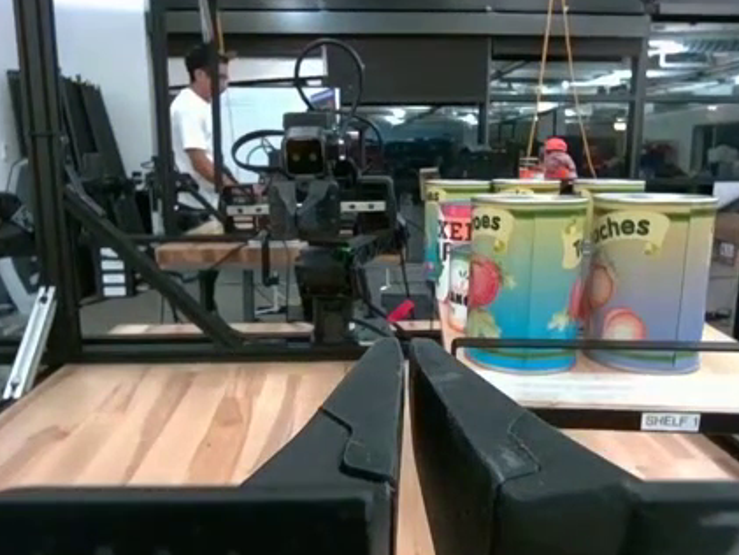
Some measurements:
[INFO] viewer distance to point (97,162): 3.44 m.
[INFO] depth of point (578,348): 0.33 m.
[INFO] camera range to point (227,378): 0.72 m.
[INFO] line length point (227,378) to point (687,0): 5.39 m.
[INFO] viewer distance to point (313,396): 0.66 m.
[INFO] straight-line distance point (313,396) to point (381,46): 4.51 m.
